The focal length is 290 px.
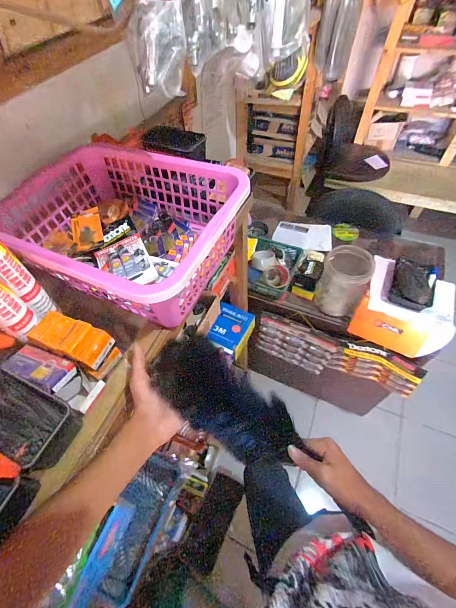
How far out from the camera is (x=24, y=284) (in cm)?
43.3

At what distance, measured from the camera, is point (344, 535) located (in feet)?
1.453

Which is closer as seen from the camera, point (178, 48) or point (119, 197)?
point (178, 48)

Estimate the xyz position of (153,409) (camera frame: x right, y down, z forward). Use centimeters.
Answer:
(-10.6, 14.7, 41.2)

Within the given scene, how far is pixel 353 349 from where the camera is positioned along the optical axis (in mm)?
1115

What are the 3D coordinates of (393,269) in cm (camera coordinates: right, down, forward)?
(51.9, -11.3, 93.7)

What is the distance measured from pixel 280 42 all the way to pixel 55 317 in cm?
83.5

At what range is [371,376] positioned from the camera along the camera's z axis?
3.886 feet

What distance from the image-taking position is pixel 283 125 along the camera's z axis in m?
1.459

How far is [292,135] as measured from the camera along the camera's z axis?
1.474 meters

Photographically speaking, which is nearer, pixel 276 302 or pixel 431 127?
pixel 276 302

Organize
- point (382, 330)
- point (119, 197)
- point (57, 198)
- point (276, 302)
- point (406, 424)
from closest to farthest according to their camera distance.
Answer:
1. point (57, 198)
2. point (119, 197)
3. point (382, 330)
4. point (276, 302)
5. point (406, 424)

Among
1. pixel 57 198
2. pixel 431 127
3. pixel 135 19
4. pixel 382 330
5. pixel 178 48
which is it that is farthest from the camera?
pixel 431 127

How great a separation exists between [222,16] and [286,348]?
1.105m

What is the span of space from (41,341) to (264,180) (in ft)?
5.491

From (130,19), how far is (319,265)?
81.2 centimetres

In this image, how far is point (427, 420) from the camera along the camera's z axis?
1573 millimetres

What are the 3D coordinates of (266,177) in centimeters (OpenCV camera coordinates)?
(23.0, -78.4, 177.1)

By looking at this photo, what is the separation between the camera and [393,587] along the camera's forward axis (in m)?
0.364

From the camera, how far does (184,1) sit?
15.71 inches

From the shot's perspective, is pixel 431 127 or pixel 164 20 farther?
pixel 431 127

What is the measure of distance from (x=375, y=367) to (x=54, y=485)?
3.591 ft

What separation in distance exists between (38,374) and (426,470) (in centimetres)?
189.2
